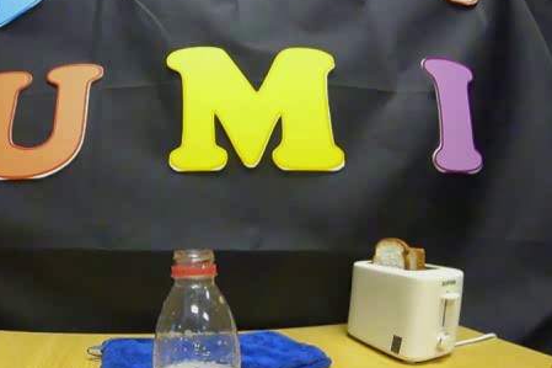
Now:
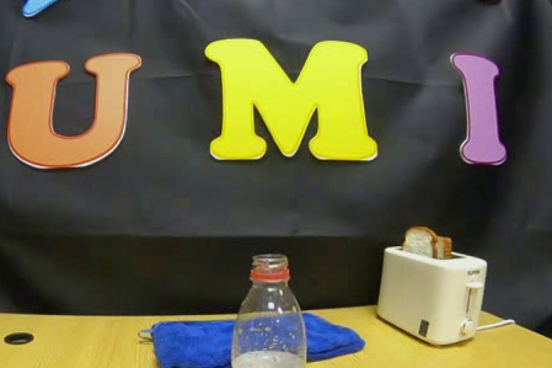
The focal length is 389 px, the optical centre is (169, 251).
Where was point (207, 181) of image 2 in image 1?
[166, 193]
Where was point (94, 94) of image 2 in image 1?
[54, 104]
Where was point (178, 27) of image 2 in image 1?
[142, 37]
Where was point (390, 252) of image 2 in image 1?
[359, 266]
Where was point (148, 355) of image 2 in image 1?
out of view
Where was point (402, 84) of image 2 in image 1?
[372, 91]
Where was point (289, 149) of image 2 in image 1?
[251, 159]
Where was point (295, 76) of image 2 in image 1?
[259, 85]
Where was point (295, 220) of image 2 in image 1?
[258, 234]
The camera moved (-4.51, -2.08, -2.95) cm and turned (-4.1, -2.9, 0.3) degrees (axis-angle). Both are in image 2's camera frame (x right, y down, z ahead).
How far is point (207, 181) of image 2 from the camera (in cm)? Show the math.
Same point in image 1: (166, 193)
Lens distortion: too large to triangulate
Depth by eye: about 73.0 cm
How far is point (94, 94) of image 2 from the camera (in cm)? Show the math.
Same point in image 1: (54, 104)
Lens distortion: too large to triangulate
Depth by eye: about 72.4 cm
